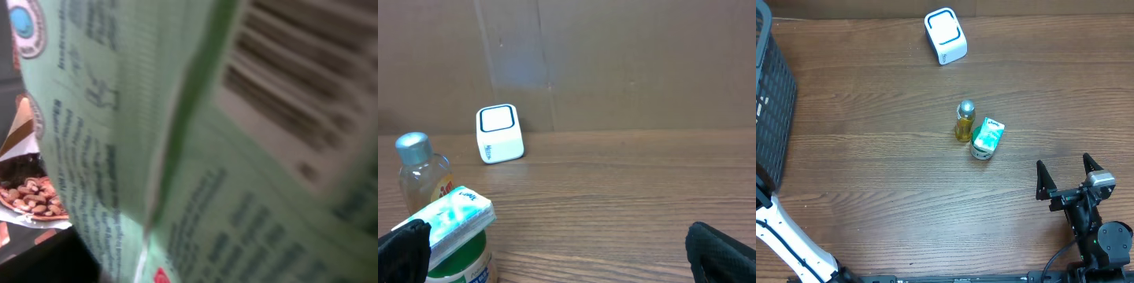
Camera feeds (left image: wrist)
Depth aside, aligning with the packet picturing nuts at <26, 193> needs a move of 82 mm to the left and 2 mm up.
The approach-axis offset between the TCP and the packet picturing nuts at <26, 193> is 21 mm.
